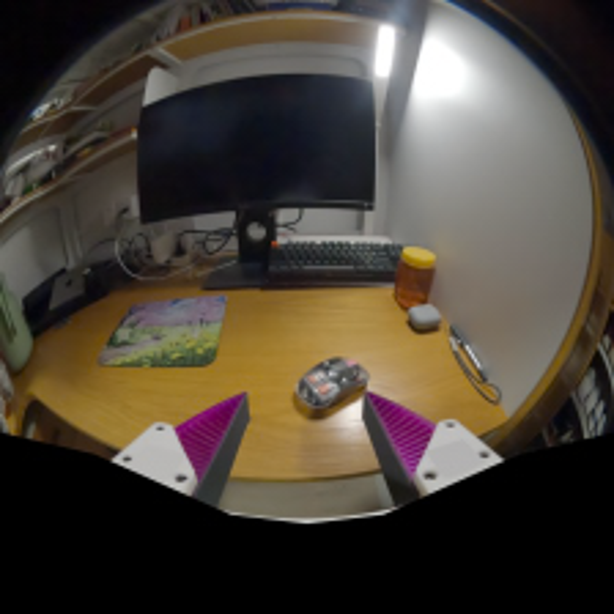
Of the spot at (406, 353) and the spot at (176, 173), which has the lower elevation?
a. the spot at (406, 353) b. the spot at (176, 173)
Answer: a
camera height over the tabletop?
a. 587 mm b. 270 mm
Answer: b
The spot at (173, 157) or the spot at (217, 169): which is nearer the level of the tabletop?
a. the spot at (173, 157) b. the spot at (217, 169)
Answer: b
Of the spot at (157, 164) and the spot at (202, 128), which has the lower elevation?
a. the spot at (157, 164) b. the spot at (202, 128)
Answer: a
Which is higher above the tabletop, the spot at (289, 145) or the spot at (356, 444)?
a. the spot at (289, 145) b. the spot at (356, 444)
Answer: a
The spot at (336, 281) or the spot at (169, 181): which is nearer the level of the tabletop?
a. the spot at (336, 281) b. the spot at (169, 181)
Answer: a
